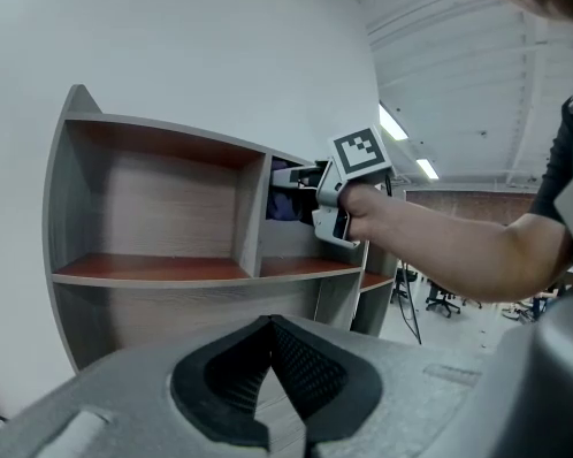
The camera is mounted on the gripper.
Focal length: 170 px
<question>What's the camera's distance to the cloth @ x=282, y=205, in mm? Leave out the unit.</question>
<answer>286</answer>
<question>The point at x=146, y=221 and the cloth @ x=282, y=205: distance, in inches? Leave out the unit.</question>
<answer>10.3</answer>
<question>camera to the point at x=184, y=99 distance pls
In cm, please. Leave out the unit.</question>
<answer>29.0</answer>
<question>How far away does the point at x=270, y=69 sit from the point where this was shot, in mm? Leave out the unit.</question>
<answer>393</answer>
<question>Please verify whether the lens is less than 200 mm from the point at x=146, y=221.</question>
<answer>No</answer>
